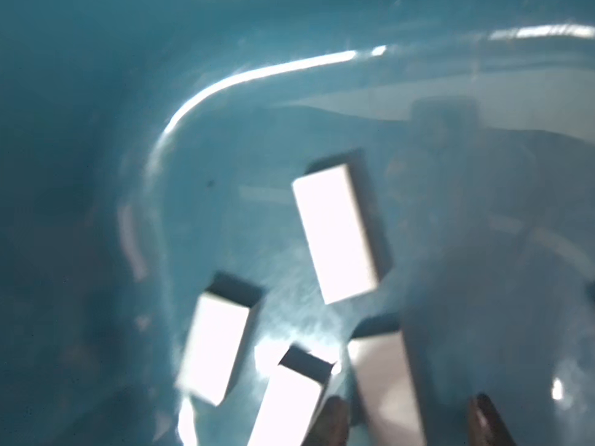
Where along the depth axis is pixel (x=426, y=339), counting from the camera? about 0.095 metres
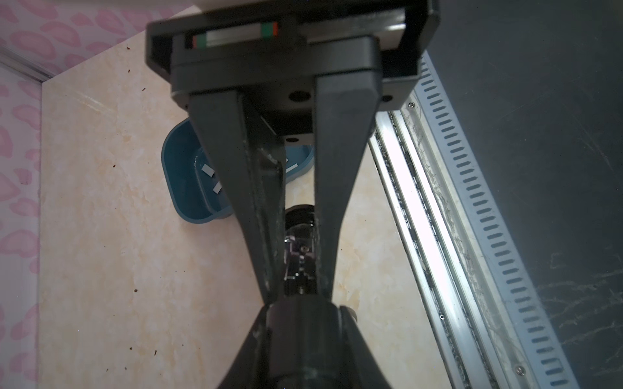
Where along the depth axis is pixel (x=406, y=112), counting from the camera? about 0.345 metres
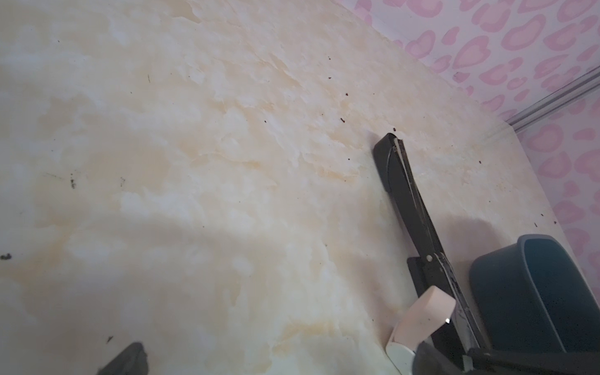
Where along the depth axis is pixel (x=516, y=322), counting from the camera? about 0.308 metres
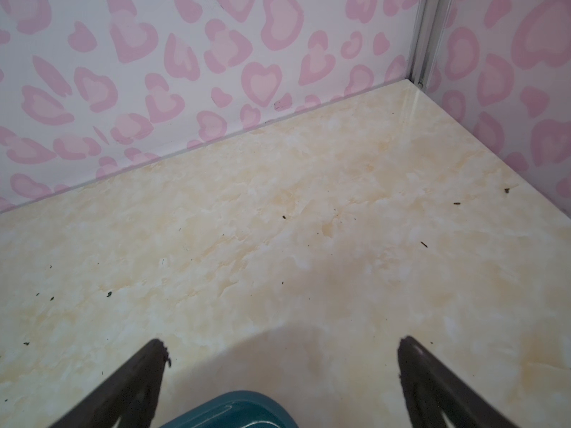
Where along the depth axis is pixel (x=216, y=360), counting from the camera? about 0.241 metres
